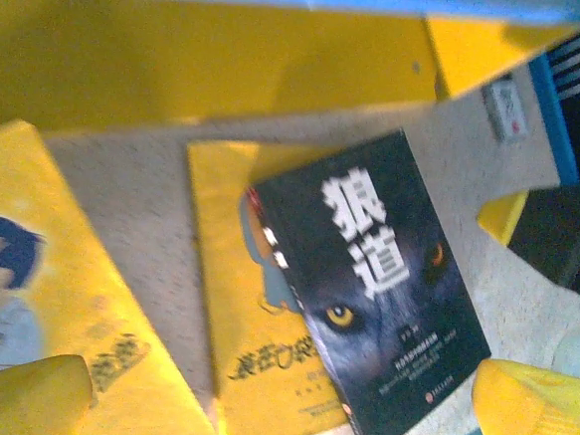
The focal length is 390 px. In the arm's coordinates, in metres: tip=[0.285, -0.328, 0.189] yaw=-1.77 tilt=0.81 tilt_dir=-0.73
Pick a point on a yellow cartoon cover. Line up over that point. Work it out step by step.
Yellow cartoon cover: pixel (41, 289)
Going straight down, the gripper lands at: (158, 341)
Offset right in the image ≈ -0.063 m
Offset up in the image ≈ 0.027 m
Image right, in the arm's axes = (cos(yaw), sin(yaw)) = (cos(-1.77), sin(-1.77)) = (-0.198, -0.980)
Image up, in the arm's axes = (-sin(yaw), cos(yaw)) = (0.980, -0.198)
Move = offset right * image right + offset up * image up = -0.063 * (-0.198, -0.980) + 0.027 * (0.980, -0.198) = (0.039, 0.056) m
Goal = tip + move = (0.285, -0.328) + (0.039, 0.056) = (0.324, -0.272) m
Length of the move = sqrt(0.039^2 + 0.056^2) = 0.068 m
Lined up to begin with (within 0.02 m)? 0.068 >= 0.02, so no
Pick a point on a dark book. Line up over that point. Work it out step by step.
Dark book: pixel (350, 224)
Going straight down, the gripper lands at: (158, 341)
Offset right in the image ≈ 0.131 m
Offset up in the image ≈ 0.082 m
Image right, in the arm's axes = (cos(yaw), sin(yaw)) = (cos(-1.77), sin(-1.77)) = (-0.198, -0.980)
Image up, in the arm's axes = (-sin(yaw), cos(yaw)) = (0.980, -0.198)
Move = offset right * image right + offset up * image up = 0.131 * (-0.198, -0.980) + 0.082 * (0.980, -0.198) = (0.054, -0.145) m
Goal = tip + move = (0.285, -0.328) + (0.054, -0.145) = (0.339, -0.473) m
Length of the move = sqrt(0.054^2 + (-0.145)^2) = 0.155 m
Lined up to begin with (within 0.02 m)? 0.155 >= 0.02, so no
